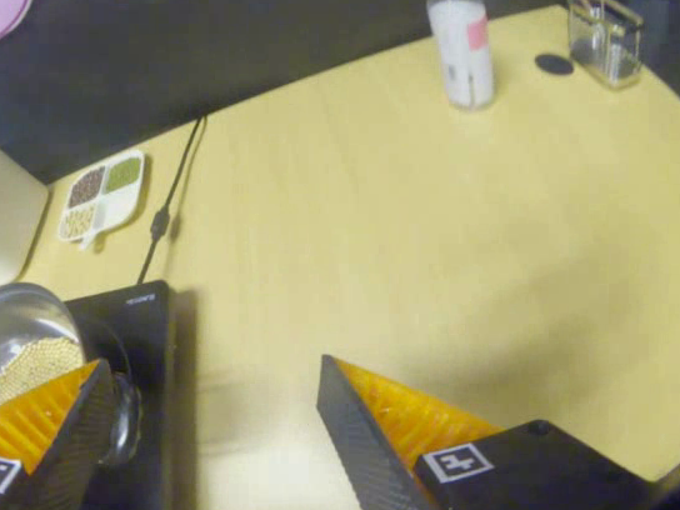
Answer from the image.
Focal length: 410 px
How far off is pixel 193,153 from whoever took this picture? Reply in plain English. Answer: Around 52.1 cm.
Estimate the distance between the camera and pixel 490,99. Reply in plain English. Answer: Roughly 41.3 cm.
How far off is the wooden desk at 434,244 from whoever took this picture? Reply in plain English. Answer: Close to 36.6 cm.
